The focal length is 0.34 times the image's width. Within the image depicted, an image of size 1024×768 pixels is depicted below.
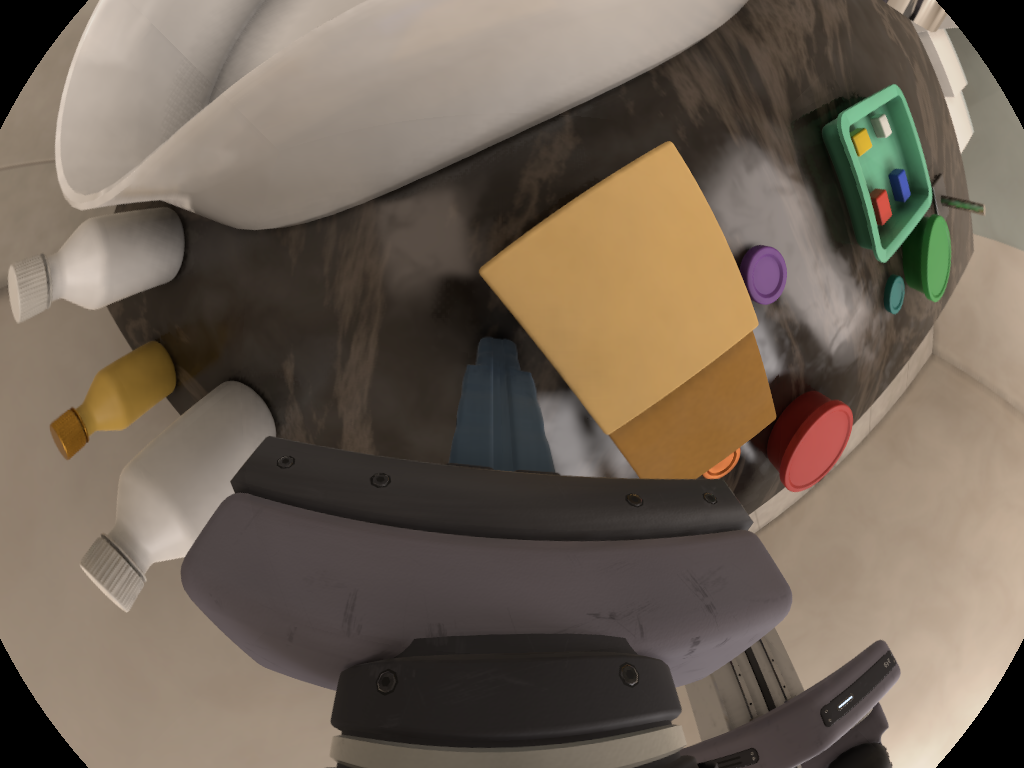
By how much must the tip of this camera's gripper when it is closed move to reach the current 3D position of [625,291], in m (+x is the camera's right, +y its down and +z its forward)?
(0.057, -0.022, -0.073)

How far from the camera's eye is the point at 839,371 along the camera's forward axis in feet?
0.734

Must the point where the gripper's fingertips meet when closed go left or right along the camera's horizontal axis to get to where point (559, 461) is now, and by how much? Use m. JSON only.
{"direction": "right", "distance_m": 0.044}

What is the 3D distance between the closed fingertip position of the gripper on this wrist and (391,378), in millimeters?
68

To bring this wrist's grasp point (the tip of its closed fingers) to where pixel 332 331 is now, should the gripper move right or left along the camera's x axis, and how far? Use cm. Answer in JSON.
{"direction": "left", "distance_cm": 10.3}

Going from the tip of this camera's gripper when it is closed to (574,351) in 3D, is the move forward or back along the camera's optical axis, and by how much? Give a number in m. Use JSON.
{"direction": "back", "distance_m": 0.063}

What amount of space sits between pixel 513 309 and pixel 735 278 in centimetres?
10.5

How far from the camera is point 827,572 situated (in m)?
1.062

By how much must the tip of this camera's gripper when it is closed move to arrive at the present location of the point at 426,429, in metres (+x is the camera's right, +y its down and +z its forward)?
(-0.048, 0.047, 0.021)

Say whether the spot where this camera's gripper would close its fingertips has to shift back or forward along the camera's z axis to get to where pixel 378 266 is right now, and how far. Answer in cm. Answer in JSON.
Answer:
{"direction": "back", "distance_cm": 2.7}

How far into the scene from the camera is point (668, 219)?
0.121 metres

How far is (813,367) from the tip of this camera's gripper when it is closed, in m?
0.274

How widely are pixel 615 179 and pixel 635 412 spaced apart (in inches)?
4.17

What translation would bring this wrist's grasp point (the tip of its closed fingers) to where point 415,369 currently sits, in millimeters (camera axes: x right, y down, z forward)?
(-50, 7, 2)

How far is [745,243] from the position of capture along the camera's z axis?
7.01 inches

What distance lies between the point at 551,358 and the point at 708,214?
0.314 ft

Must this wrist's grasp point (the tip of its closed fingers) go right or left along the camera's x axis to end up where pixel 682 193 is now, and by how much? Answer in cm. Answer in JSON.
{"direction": "right", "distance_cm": 8.1}

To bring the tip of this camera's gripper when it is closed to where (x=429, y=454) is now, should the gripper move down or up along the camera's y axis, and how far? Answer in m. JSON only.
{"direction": "down", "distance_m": 0.067}

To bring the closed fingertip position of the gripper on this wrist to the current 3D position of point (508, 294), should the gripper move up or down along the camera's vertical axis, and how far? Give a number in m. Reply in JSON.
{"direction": "up", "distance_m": 0.019}

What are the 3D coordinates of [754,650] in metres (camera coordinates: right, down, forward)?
(0.421, 0.463, 0.363)
